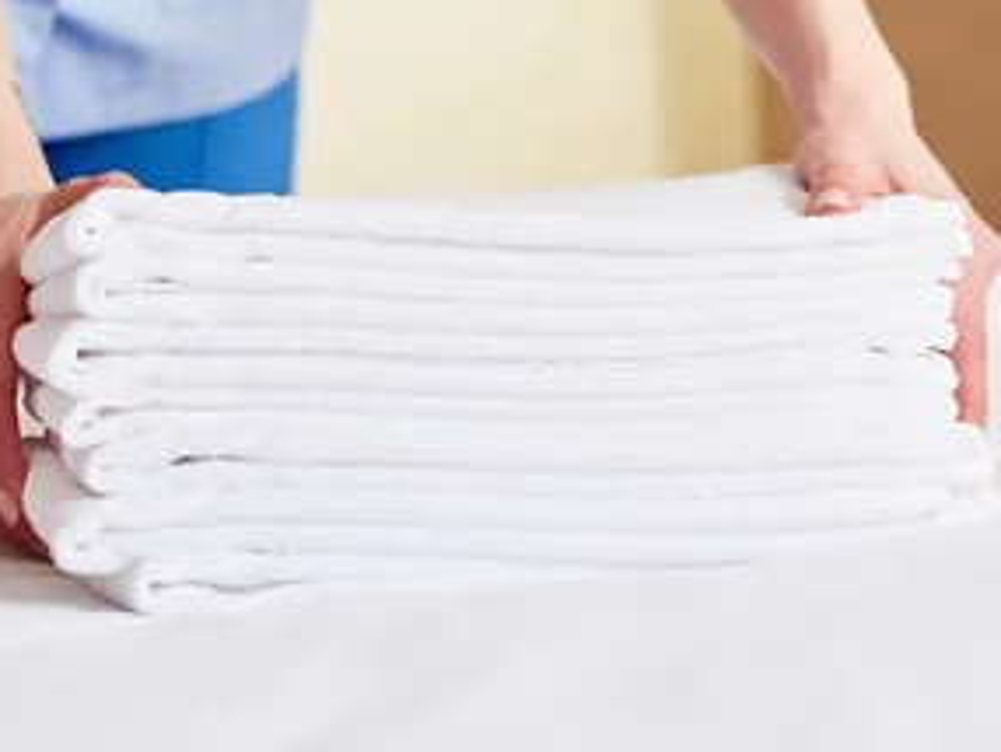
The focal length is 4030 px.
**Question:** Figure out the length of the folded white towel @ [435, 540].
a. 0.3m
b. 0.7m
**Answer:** a

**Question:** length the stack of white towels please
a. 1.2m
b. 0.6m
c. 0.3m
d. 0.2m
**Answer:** c

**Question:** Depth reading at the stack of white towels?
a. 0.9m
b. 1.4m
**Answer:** b

